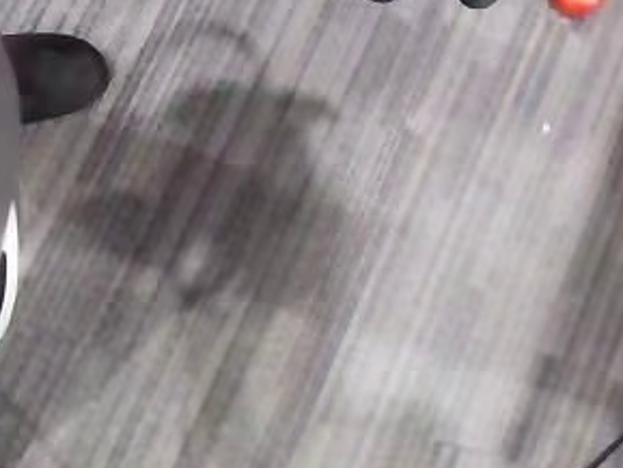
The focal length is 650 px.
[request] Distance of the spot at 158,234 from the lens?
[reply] about 61.4 centimetres
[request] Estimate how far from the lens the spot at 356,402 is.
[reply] about 67.7 centimetres
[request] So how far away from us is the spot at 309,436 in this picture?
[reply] about 66.9 centimetres
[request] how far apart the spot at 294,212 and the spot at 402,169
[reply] about 11.4 centimetres
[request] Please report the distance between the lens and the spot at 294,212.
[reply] about 63.8 centimetres
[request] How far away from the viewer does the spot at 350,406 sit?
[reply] about 67.5 centimetres
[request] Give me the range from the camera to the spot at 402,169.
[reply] about 65.6 centimetres
